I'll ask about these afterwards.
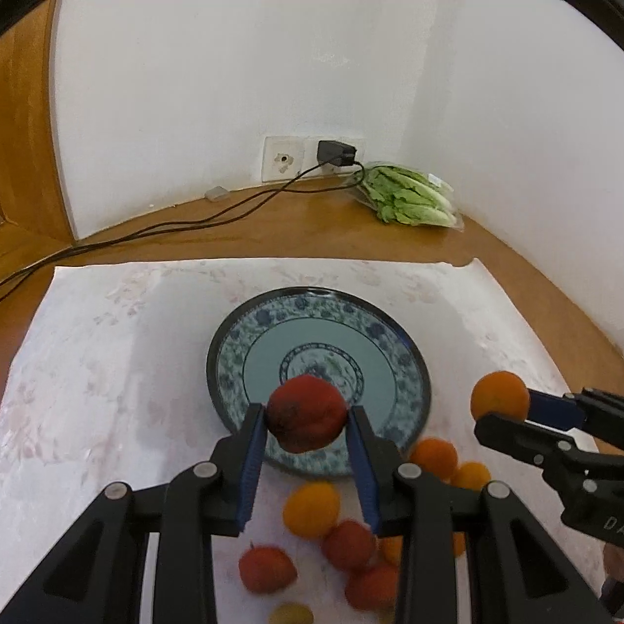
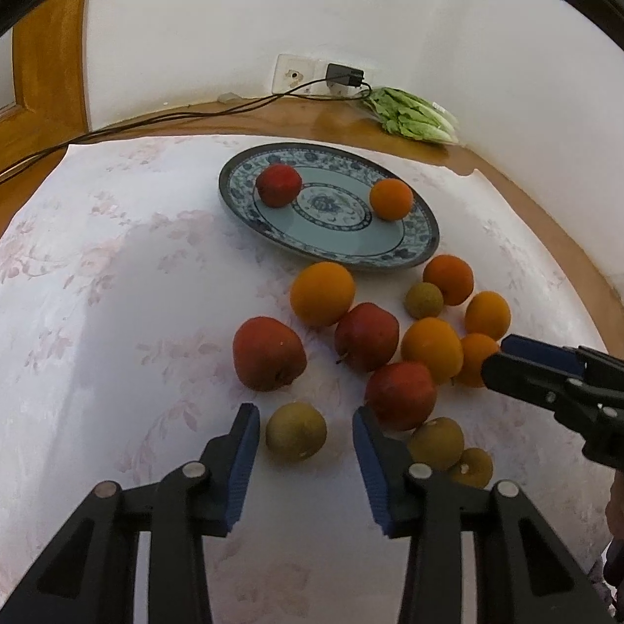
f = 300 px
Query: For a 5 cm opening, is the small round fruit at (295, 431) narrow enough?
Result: Yes.
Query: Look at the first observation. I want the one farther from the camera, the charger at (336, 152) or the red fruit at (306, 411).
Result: The charger.
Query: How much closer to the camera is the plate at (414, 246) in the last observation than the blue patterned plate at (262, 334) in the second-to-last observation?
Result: 4.4 cm.
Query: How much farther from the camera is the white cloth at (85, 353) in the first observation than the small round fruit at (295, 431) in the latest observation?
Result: 10.2 cm.
